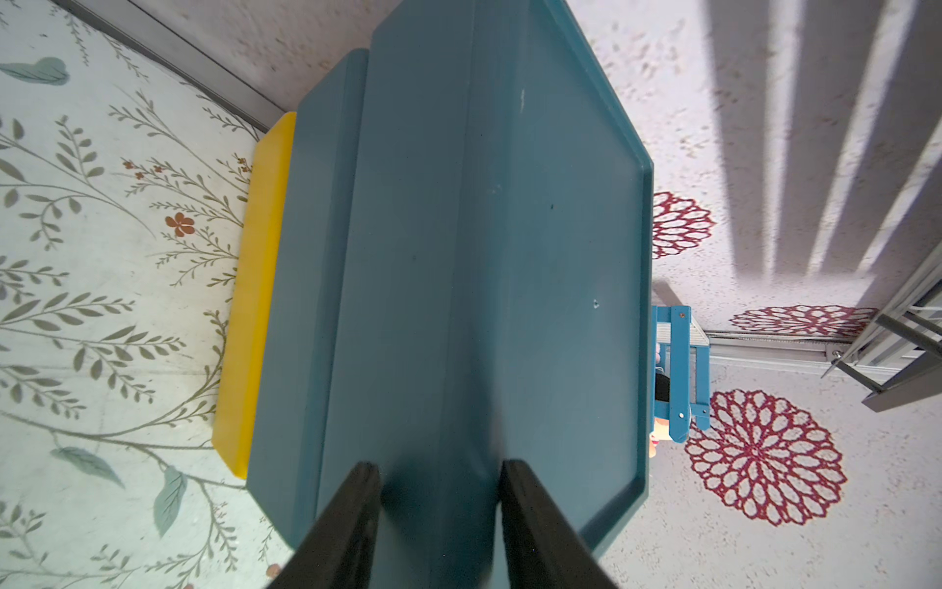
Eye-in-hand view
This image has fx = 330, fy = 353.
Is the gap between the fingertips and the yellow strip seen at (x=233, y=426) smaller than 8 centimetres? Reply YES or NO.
NO.
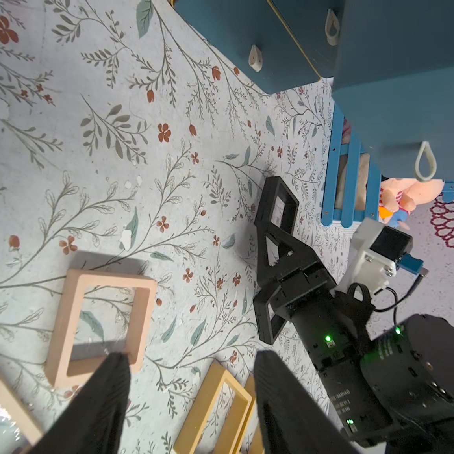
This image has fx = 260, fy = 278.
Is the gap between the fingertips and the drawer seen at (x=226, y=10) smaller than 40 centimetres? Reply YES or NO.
YES.
